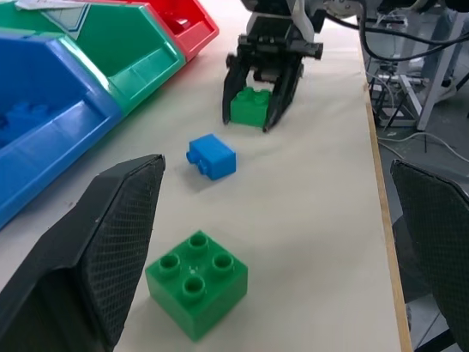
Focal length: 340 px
[request] relative to the red block located at [173, 6], is the green block located at [198, 281] down or up in the photo
[reply] down
[request] which way does the green block located at [198, 281] move in the image to get to the small blue block located at [213, 158], up or down?
[reply] up
[request] Does the green block located at [198, 281] come in wider than 6 cm? (yes/no)
[reply] no
[request] With the camera as the reference point, is the small blue block located at [213, 158] closer or farther than the green block located at [198, 281]?
[reply] farther
[request] compared to the green block located at [198, 281], is the red block located at [173, 6] closer to or farther from the camera?
[reply] farther
